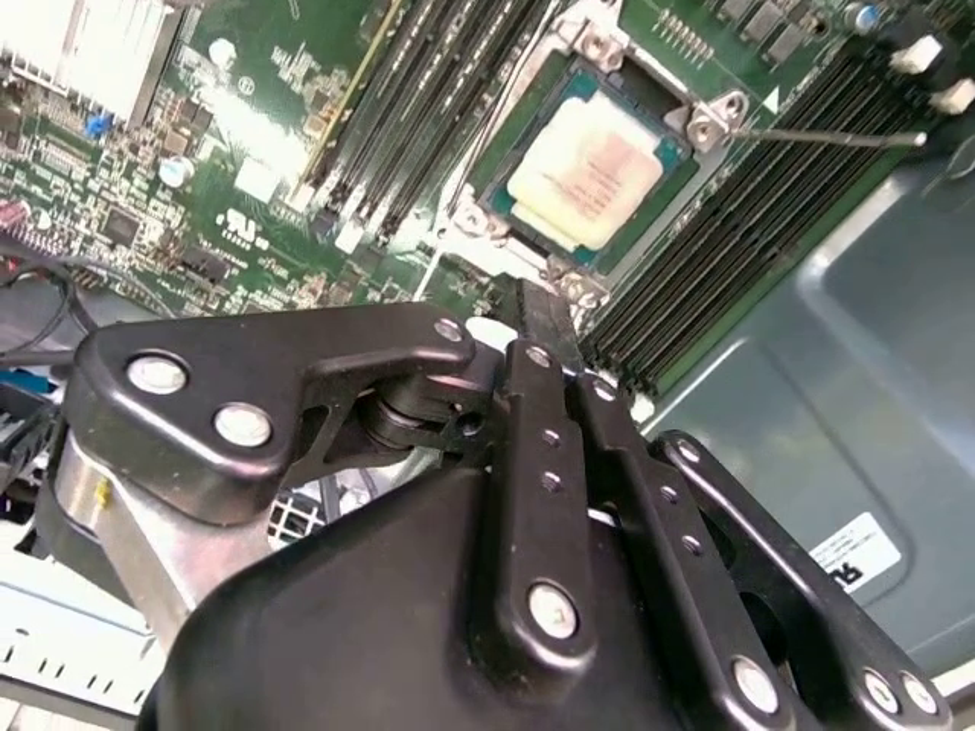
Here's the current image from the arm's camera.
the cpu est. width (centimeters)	4.3
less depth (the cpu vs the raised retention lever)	raised retention lever
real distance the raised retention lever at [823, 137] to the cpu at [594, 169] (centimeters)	7.0
